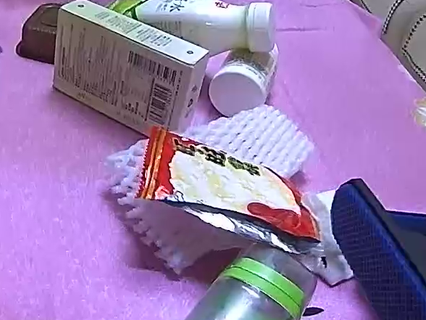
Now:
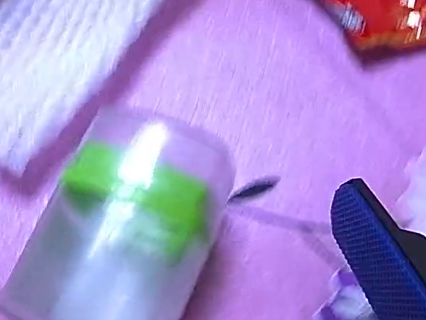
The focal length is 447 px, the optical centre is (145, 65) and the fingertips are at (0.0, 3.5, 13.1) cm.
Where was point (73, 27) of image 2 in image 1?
[225, 179]
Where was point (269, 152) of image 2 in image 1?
[321, 293]
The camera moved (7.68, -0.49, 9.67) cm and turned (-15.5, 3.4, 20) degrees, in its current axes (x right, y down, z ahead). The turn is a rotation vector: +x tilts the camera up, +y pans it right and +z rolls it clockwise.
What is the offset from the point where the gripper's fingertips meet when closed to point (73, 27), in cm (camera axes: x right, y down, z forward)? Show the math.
In image 1: (225, 179)
Lens distortion: small
Corrected for the turn = (225, 179) rotated by (15.5, -3.4, -20) degrees = (209, 29)
Shift in x = 209 - 73 = 136 px
Pixels from centre = 209 - 145 = 64 px
Depth = (focal length * move right - pixels from centre * move ahead) / shift = (447 * 7.68 - 64 * 9.67) / 136 = (3432.96 - 618.88) / 136 = 2814.08 / 136 = 20.7 cm
Right of the camera = (x - centre x) * depth / focal length = (73 - 145) * 20.7 / 447 = -3.3 cm
Down from the camera = (y - centre y) * depth / focal length = (27 - 65) * 20.7 / 447 = -1.8 cm
Offset = (right, down, depth) - fingertips = (-3.3, -1.8, 20.7) - (0.0, 3.5, 13.1) = (-3.3, -5.3, 7.6) cm
Between the fingers? no
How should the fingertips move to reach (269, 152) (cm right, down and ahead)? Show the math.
In image 1: (321, 293)
Lens distortion: too large to triangulate
Depth: about 17.1 cm
Right of the camera: about 4.9 cm
Down from the camera: about 3.4 cm
Offset = (right, down, depth) - fingertips = (4.9, 3.4, 17.1) - (0.0, 3.5, 13.1) = (4.9, -0.1, 4.0) cm
Between the fingers? no
